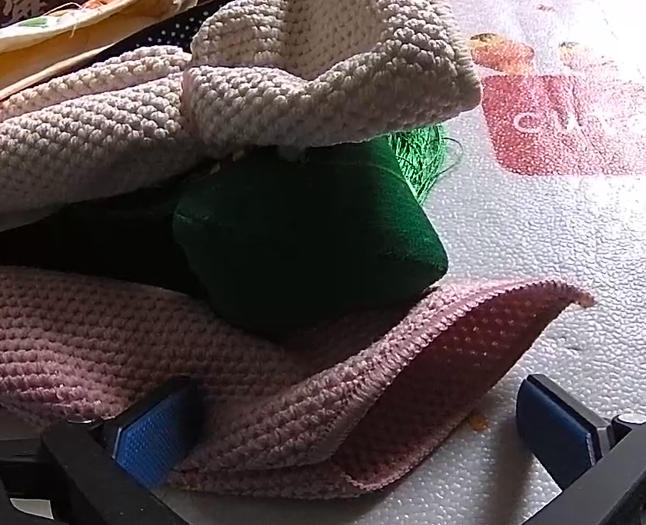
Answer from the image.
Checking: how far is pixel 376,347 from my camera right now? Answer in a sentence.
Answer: The distance between the lens and pixel 376,347 is 5.1 in.
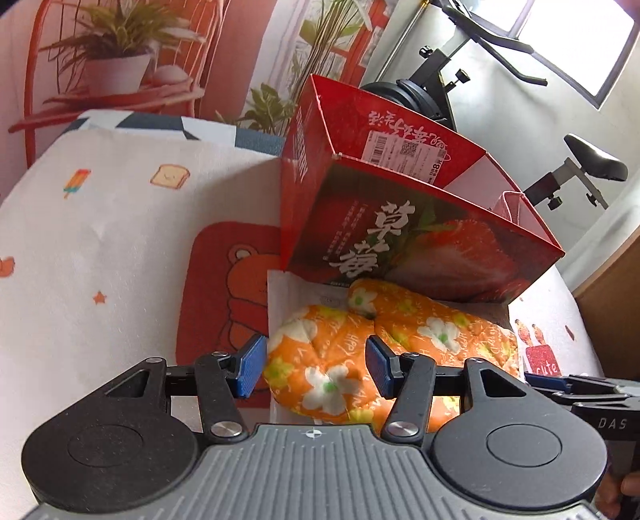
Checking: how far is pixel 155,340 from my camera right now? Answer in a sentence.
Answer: The distance between the lens and pixel 155,340 is 7.6 in.
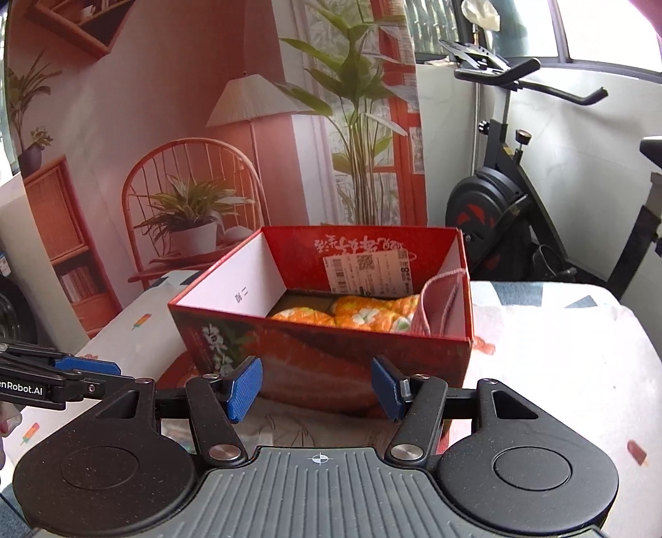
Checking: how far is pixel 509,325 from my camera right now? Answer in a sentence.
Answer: The distance between the lens and pixel 509,325 is 15.1 in.
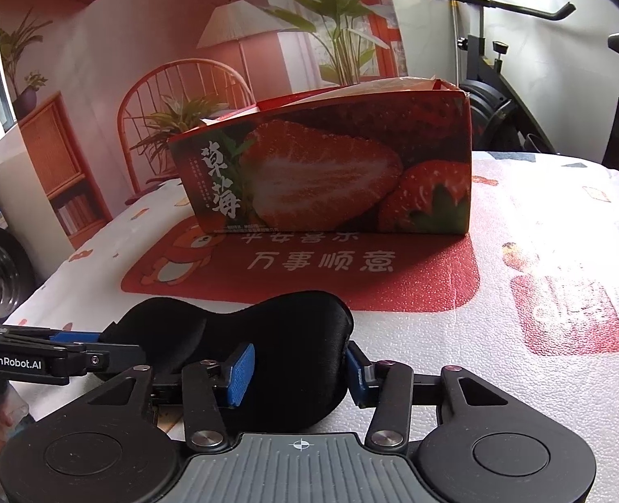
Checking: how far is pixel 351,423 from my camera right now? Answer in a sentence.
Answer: The distance between the lens and pixel 351,423 is 4.9 in.
